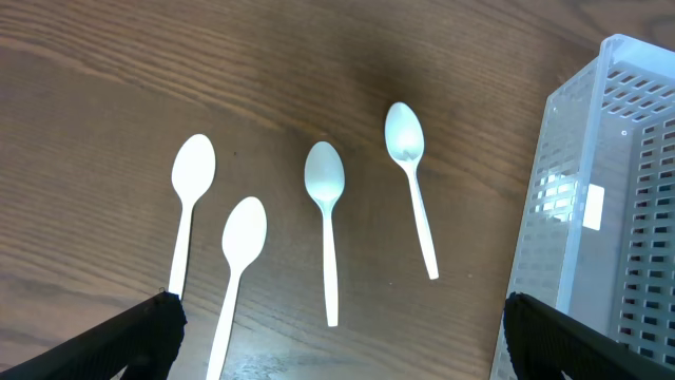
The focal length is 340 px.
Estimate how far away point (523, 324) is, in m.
0.086
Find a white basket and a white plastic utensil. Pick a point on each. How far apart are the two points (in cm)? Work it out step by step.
White basket: pixel (594, 259), depth ~ 33.3 cm
White plastic utensil: pixel (404, 136), depth ~ 32.9 cm
Offset in the image plane ~ 22.2 cm
Depth offset = 33.3 - 32.9 = 0.4 cm
Distance = sqrt(offset in the image plane**2 + depth offset**2) = sqrt(22.2**2 + 0.4**2) = 22.2 cm
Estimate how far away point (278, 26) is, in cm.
35.0
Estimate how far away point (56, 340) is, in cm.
28.1
